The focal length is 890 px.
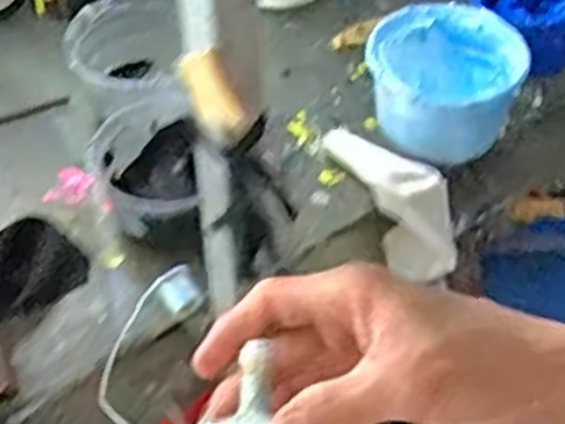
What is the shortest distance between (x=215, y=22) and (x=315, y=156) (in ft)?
1.08

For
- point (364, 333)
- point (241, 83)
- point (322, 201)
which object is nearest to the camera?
point (364, 333)

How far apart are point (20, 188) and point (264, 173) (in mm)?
301

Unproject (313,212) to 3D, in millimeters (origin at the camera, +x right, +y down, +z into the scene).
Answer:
(24, -1, 698)

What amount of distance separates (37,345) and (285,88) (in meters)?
0.32

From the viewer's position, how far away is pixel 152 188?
715mm

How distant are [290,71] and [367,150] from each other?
127 mm

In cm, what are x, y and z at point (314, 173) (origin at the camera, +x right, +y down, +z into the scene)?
(2.6, -3.2, 73.7)

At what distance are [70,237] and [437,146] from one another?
30.2 cm

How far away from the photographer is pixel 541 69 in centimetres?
79.4

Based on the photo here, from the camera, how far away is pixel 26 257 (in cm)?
64.5

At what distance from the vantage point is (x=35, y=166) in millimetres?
737

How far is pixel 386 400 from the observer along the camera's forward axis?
0.36m

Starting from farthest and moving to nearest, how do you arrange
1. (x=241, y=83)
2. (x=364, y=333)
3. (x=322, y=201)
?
(x=322, y=201)
(x=241, y=83)
(x=364, y=333)

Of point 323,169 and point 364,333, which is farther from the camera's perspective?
point 323,169

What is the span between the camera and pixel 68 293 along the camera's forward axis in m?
0.65

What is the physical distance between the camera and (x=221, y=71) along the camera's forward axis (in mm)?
434

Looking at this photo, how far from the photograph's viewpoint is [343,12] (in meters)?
0.92

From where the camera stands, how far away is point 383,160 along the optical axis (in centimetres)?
71.2

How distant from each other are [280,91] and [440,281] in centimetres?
22.0

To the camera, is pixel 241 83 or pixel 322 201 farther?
pixel 322 201

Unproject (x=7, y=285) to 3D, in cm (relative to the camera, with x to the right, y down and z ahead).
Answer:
(-19.3, 5.1, 62.8)
